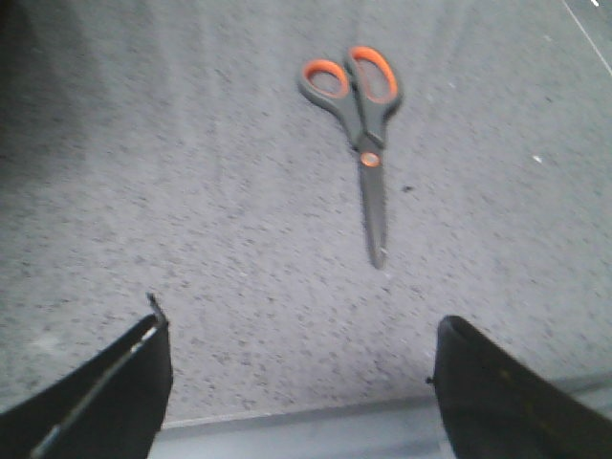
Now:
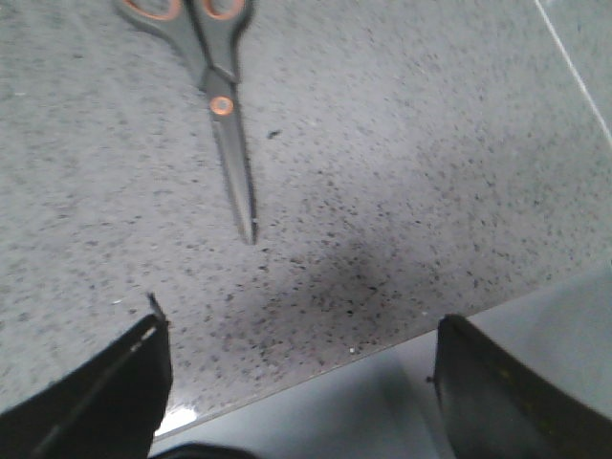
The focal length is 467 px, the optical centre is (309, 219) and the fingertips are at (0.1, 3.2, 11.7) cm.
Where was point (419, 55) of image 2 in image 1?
[540, 152]
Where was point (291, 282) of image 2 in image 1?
[409, 307]
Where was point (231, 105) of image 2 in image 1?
[378, 161]
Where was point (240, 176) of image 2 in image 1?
[377, 214]
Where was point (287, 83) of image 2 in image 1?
[423, 155]
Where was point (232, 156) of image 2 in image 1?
[373, 198]
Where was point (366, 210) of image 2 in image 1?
[485, 262]
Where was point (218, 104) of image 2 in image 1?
[368, 158]
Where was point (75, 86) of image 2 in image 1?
[259, 132]
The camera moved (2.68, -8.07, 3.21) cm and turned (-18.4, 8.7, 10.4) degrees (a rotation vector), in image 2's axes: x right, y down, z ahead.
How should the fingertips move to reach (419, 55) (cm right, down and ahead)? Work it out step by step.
Match in image 1: (540, 152)
Lens distortion: small
Corrected for the turn = (540, 152) rotated by (18.4, -8.7, -10.4) degrees = (448, -43)
Disparity in y = -43 - 55 = -98 px
Pixels from centre = -43 - 219 = -262 px
Depth = (focal length · move down - pixels from centre · move ahead) / disparity = (467 · (-8.07) - (-262) · 3.21) / (-98) = (-3768.69 - (-841.02)) / (-98) = -2927.67 / (-98) = 29.9 cm
Right of the camera = (x - centre x) · depth / focal length = (419 - 309) · 29.9 / 467 = 7.0 cm
Down from the camera = (y - centre y) · depth / focal length = (55 - 219) · 29.9 / 467 = -10.5 cm
Offset = (right, down, depth) - fingertips = (7.0, -10.5, 29.9) - (0.1, 3.2, 11.7) = (6.9, -13.7, 18.2) cm
Is that point where the fingertips would close? no
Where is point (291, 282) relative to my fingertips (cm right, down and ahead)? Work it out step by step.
Match in image 1: (409, 307)
Lens distortion: small
Corrected for the turn = (409, 307) rotated by (18.4, -8.7, -10.4) degrees = (337, 143)
Disparity in y = 143 - 282 = -139 px
Pixels from centre = 143 - 219 = -76 px
Depth = (focal length · move down - pixels from centre · move ahead) / disparity = (467 · (-8.07) - (-76) · 3.21) / (-139) = (-3768.69 - (-243.96)) / (-139) = -3524.73 / (-139) = 25.4 cm
Right of the camera = (x - centre x) · depth / focal length = (291 - 309) · 25.4 / 467 = -1.0 cm
Down from the camera = (y - centre y) · depth / focal length = (282 - 219) · 25.4 / 467 = 3.4 cm
Offset = (right, down, depth) - fingertips = (-1.0, 3.4, 25.4) - (0.1, 3.2, 11.7) = (-1.1, 0.2, 13.7) cm
Is that point where the fingertips would close? no
